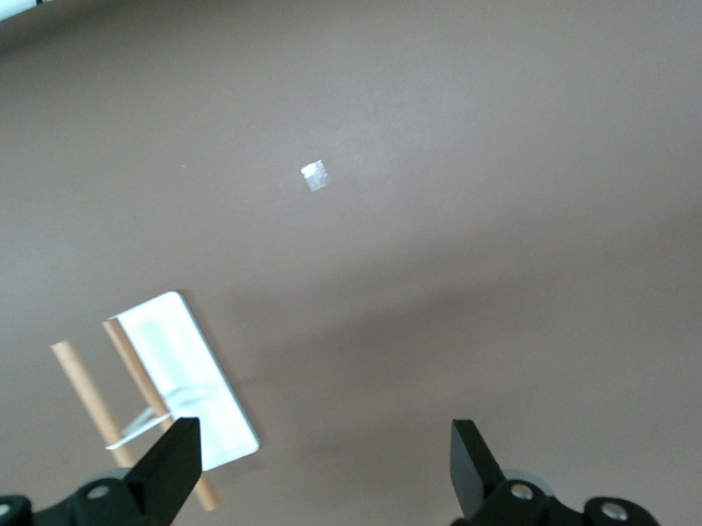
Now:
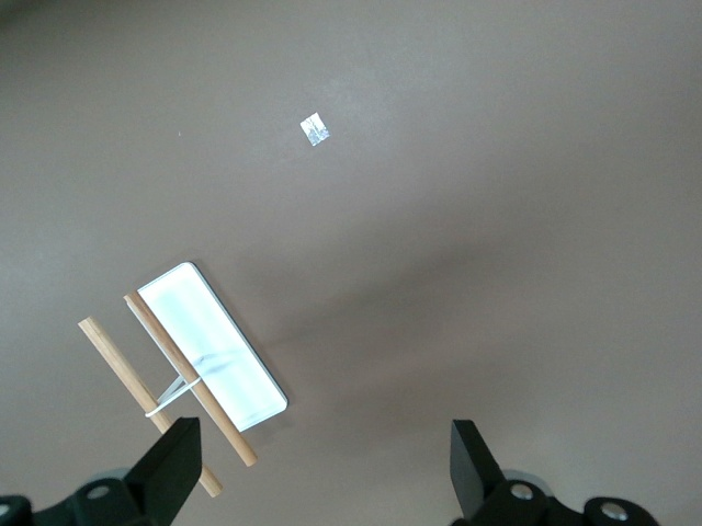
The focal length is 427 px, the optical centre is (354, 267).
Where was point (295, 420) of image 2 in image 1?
[265, 463]
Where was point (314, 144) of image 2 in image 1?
[313, 189]
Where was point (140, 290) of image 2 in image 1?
[121, 317]
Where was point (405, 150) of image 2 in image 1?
[401, 205]
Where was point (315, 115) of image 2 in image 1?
[318, 162]
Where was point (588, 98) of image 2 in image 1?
[581, 173]
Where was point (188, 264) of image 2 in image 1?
[174, 293]
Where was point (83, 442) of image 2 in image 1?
[39, 467]
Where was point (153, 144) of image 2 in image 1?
[155, 172]
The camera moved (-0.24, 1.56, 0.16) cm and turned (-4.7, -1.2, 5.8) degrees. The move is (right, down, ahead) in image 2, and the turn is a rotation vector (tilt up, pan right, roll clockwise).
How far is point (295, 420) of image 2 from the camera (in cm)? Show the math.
Same point in image 1: (265, 463)
Lens distortion: small
Corrected for the turn = (265, 463) rotated by (4.7, 1.2, -5.8) degrees = (295, 429)
Shift in y = 429 − 420 = 9 px, too small to triangulate
Depth by eye ≈ 58.9 cm
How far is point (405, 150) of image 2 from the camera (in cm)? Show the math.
Same point in image 1: (401, 205)
Lens distortion: small
Corrected for the turn = (401, 205) rotated by (4.7, 1.2, -5.8) degrees = (402, 164)
Shift in y = 164 − 150 = 14 px
Pixels from centre = 164 − 267 = -103 px
Depth = (focal length × move down − pixels from centre × move ahead) ÷ shift = (427 × 1.56 − (-103) × 0.16) ÷ 14 = (666.12 − (-16.48)) ÷ 14 = 682.6 ÷ 14 = 48.8 cm
